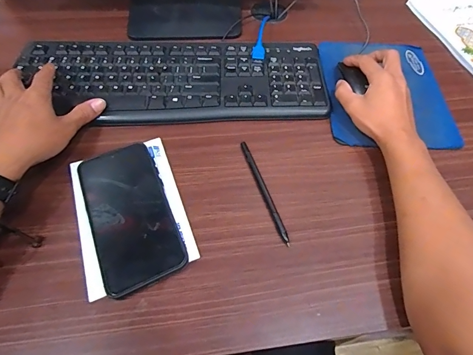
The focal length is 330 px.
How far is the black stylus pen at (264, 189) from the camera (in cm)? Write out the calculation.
Edges: (242, 141), (289, 246)
Actual size across the view: about 13.4 cm
Size in the image = sqrt((289 - 242)^2 + (246 - 141)^2) = 115 px
Depth = focal length * actual size / size in the image = 330 * 13.4 / 115 = 38.5 cm
